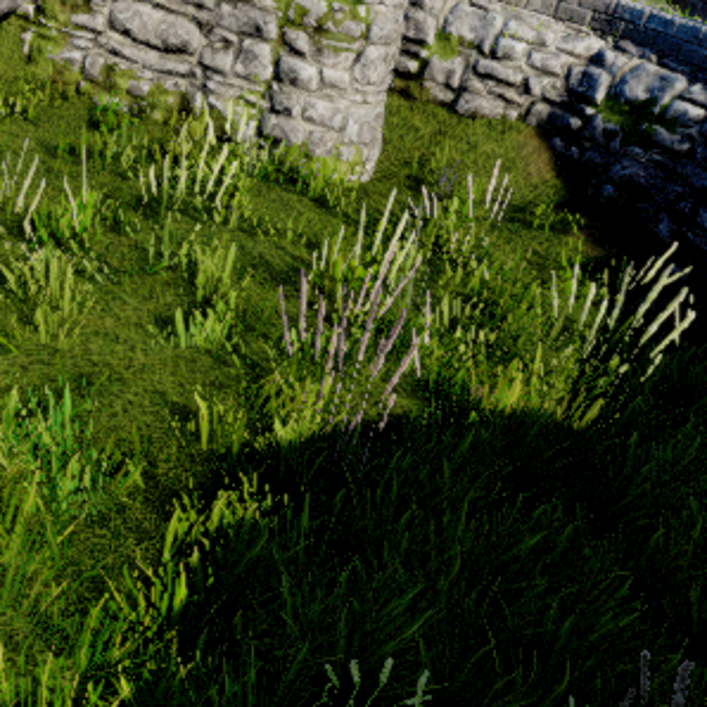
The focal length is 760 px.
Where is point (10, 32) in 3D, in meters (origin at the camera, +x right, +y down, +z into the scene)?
(-4.52, -4.23, 9.25)

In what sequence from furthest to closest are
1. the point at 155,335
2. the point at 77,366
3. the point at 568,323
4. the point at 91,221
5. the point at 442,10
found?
the point at 442,10
the point at 568,323
the point at 91,221
the point at 155,335
the point at 77,366

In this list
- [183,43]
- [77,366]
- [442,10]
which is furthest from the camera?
[442,10]

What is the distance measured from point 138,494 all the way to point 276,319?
2450mm

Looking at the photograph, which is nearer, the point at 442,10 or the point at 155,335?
the point at 155,335

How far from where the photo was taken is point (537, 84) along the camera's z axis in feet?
31.4

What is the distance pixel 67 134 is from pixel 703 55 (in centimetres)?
708

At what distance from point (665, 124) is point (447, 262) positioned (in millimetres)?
2878

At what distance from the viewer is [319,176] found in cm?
896

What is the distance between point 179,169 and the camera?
775 centimetres

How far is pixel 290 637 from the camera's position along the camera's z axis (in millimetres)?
3852

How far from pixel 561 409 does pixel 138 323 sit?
329cm

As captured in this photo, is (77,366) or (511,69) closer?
(77,366)

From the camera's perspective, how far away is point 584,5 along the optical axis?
31.7 ft

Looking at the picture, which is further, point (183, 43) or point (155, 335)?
point (183, 43)

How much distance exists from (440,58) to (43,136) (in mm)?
5009

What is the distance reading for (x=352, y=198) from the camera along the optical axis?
8.87 metres

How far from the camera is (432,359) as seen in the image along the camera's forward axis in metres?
6.10

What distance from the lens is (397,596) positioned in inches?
159

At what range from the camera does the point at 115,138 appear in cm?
822

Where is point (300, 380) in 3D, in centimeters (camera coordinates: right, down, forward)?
(-43, 19, 549)

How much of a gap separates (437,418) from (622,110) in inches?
200

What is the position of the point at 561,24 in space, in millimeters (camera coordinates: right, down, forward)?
(2426, -4032, 9688)
